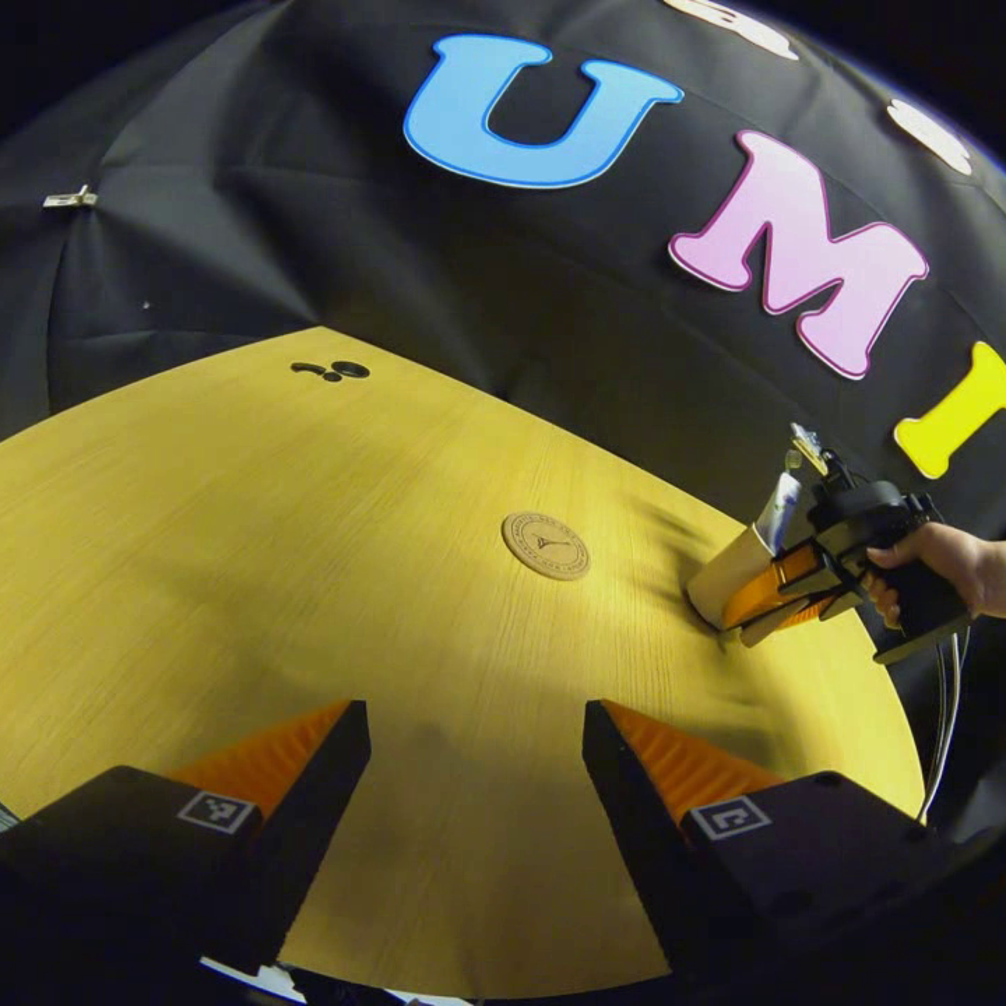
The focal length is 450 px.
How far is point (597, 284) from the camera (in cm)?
50.0
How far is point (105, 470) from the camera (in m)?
0.238
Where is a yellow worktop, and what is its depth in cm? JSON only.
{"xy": [220, 559], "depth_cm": 23.8}
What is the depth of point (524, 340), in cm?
58.8
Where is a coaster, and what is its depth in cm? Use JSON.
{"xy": [545, 545], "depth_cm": 40.1}
